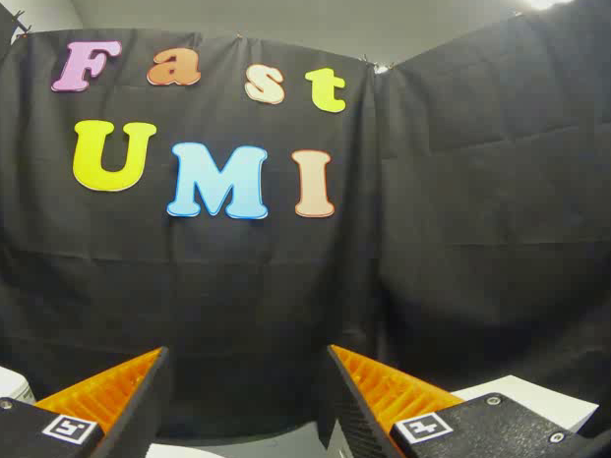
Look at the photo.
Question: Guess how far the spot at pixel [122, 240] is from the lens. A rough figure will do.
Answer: 977 millimeters.

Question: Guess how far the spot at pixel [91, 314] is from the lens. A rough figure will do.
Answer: 901 millimeters.

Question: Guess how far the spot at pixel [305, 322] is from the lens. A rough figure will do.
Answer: 1203 millimeters.

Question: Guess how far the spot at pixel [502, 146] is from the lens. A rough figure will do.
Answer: 852 millimeters.

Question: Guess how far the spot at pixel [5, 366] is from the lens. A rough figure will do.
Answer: 714 millimeters.

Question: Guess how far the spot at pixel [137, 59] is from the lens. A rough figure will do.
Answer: 1067 millimeters.

